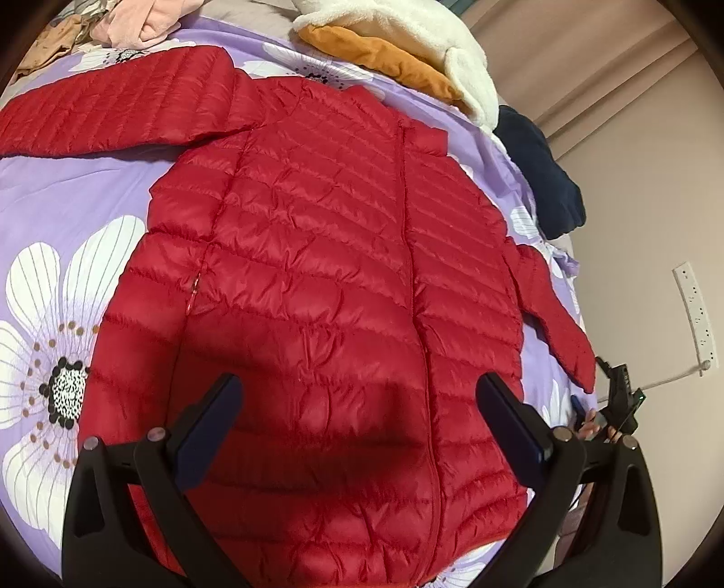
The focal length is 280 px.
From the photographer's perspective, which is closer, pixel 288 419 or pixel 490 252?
pixel 288 419

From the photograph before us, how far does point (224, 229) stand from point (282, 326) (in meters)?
0.077

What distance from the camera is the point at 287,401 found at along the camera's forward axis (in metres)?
0.147

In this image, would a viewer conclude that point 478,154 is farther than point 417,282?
Yes

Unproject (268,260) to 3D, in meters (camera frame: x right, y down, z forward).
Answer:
(-0.063, -0.025, 0.178)

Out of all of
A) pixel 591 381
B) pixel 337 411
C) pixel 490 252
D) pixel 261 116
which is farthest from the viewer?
pixel 591 381

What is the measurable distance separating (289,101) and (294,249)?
0.676 feet

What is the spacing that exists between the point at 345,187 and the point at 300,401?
19.1cm

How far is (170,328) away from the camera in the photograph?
5.22 inches

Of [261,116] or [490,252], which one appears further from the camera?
[490,252]

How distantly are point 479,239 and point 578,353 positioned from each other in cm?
33.9

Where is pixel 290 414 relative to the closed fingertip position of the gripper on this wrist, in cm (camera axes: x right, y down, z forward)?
(-4.1, 3.2, 1.4)

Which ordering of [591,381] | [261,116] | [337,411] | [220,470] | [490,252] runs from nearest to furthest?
1. [220,470]
2. [337,411]
3. [261,116]
4. [490,252]
5. [591,381]

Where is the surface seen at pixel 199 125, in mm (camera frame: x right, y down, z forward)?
(-141, -149, 176)

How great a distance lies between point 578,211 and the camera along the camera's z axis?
496 millimetres

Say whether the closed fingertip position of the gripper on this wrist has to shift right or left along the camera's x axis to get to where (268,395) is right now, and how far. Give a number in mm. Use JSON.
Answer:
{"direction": "left", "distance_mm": 53}

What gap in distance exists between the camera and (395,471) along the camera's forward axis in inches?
5.57

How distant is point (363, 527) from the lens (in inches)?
4.55

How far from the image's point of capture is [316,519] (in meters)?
0.114

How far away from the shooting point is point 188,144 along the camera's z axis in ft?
0.580

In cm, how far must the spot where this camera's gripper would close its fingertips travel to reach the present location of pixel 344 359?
4.1

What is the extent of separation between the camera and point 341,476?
0.134m

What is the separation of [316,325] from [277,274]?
0.141 ft

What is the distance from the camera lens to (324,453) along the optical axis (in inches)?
5.50

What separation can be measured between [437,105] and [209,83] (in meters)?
0.374

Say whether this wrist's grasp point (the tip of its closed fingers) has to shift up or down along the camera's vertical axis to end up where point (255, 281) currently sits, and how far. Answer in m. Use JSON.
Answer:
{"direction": "up", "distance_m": 0.045}

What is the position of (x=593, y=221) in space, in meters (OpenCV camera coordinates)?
(1.090, -0.357, 0.929)
